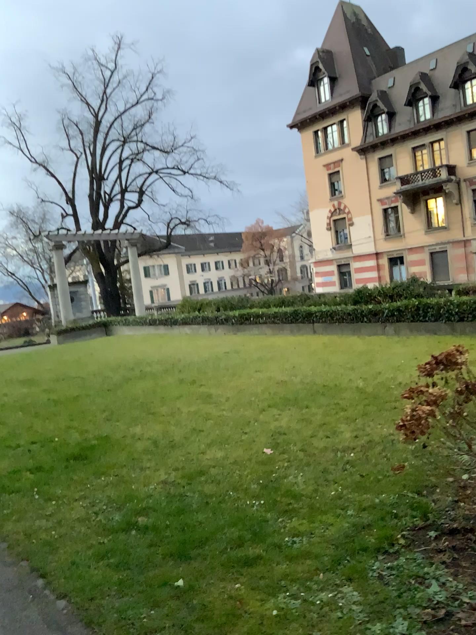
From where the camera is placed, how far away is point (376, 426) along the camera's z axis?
4812 mm

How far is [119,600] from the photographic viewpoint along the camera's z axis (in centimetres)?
264

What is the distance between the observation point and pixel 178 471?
14.5 ft

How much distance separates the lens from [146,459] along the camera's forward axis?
191 inches

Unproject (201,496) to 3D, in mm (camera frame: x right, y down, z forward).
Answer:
(-263, 1352, 3852)

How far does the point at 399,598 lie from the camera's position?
2387 millimetres

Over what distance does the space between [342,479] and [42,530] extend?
6.95ft

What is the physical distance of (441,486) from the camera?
9.55 ft

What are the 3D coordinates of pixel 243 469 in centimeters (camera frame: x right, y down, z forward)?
(5, 129, 430)

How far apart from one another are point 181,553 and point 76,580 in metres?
0.58

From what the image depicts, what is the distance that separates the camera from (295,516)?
3.33 metres

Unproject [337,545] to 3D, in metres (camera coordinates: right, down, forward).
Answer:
(0.55, 1.29, 2.89)

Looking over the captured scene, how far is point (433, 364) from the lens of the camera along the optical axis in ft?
10.1

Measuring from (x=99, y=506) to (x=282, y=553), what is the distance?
162 cm

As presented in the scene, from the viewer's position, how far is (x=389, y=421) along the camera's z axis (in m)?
4.93
